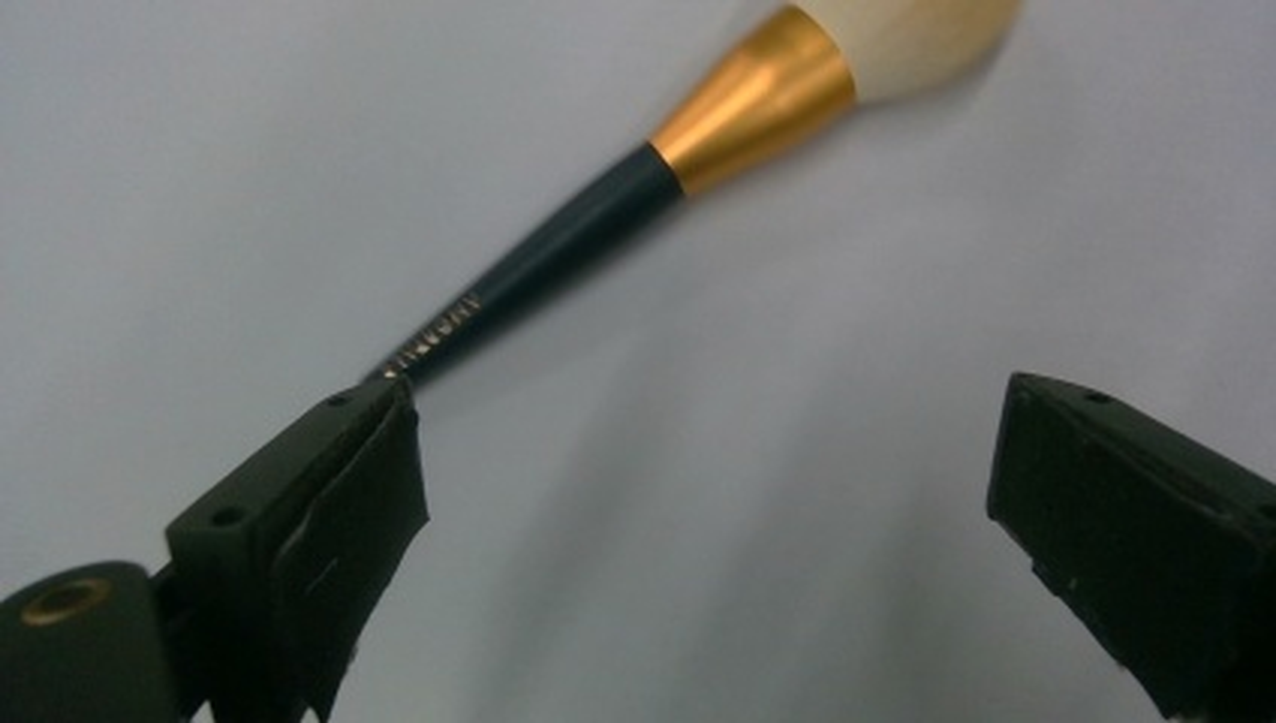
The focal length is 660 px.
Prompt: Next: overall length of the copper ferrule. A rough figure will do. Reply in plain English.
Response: That's around 4 cm.

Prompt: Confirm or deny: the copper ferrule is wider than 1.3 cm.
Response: Yes

